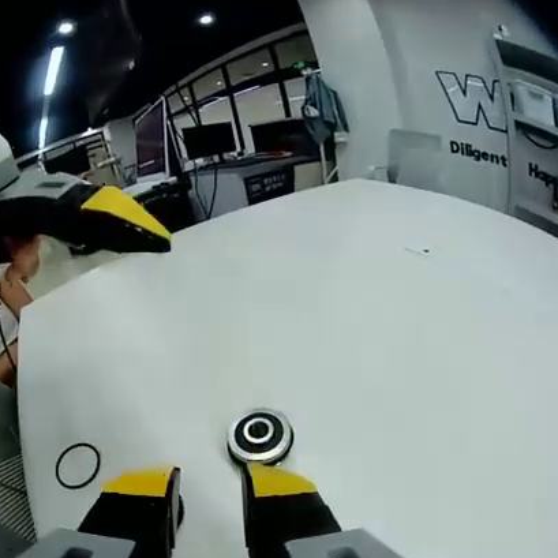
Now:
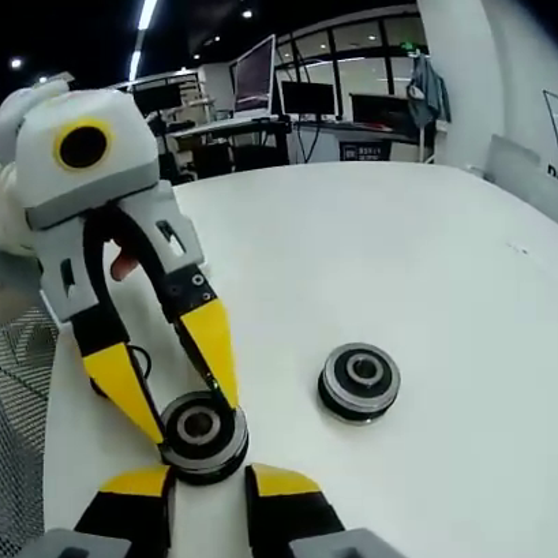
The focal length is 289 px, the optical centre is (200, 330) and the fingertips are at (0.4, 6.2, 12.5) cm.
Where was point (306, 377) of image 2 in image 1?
[218, 440]
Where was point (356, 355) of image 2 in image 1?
[251, 420]
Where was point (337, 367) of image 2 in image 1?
[237, 433]
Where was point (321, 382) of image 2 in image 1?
[228, 444]
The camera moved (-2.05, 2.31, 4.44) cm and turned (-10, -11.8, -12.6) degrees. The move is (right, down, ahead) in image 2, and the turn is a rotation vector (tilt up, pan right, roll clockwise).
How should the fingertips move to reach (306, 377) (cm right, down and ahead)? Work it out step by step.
In image 1: (218, 440)
Lens distortion: too large to triangulate
Estimated depth ≈ 15.4 cm
Right of the camera ≈ 6.0 cm
Down from the camera ≈ 2.6 cm
From the fingertips = (right, down, depth) - fingertips = (6.0, 2.6, 15.4) - (0.4, 6.2, 12.5) = (5.6, -3.6, 2.9) cm
Between the fingers? no
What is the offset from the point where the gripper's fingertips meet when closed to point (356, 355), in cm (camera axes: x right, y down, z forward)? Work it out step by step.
In image 1: (251, 420)
Lens distortion: too large to triangulate
Estimated depth ≈ 13.1 cm
Right of the camera ≈ 7.9 cm
Down from the camera ≈ 1.2 cm
From the fingertips = (right, down, depth) - fingertips = (7.9, 1.2, 13.1) - (0.4, 6.2, 12.5) = (7.5, -5.0, 0.6) cm
Between the fingers? no
